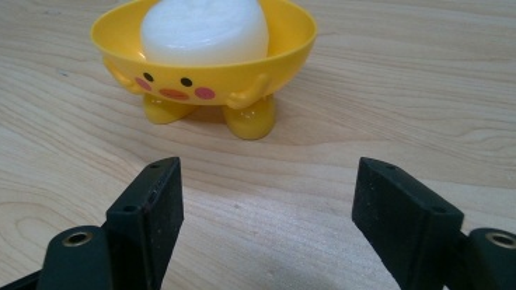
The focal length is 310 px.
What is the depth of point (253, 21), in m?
0.15
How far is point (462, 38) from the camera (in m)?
0.21
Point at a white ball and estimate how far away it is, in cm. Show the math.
Pixel: (197, 31)
Endpoints: (140, 32), (267, 32)
Apparent span = 267 - 140 = 127 px
Actual span ~ 6.3 cm
Depth = focal length * actual span / apparent span = 310 * 6.3 / 127 = 15.4 cm
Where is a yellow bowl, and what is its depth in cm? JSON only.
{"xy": [236, 87], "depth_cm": 14.3}
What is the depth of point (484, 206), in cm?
14.0
